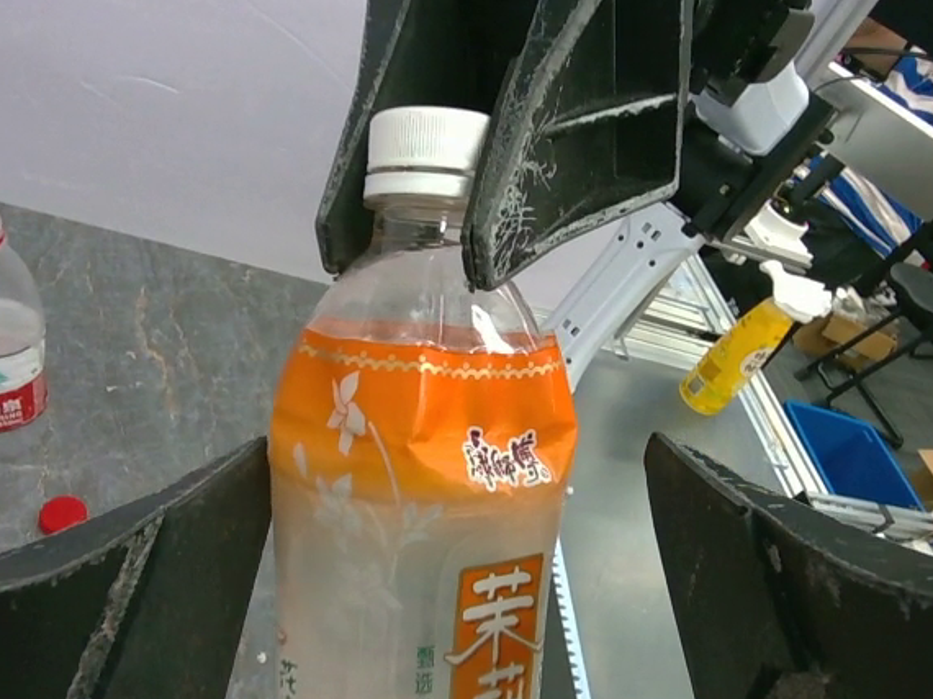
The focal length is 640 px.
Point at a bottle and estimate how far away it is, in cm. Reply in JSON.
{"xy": [421, 441], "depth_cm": 11.2}
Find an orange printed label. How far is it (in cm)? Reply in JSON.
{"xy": [495, 653], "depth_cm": 12.5}
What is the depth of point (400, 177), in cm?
12.7
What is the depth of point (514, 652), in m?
0.13
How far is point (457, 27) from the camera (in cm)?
15.9
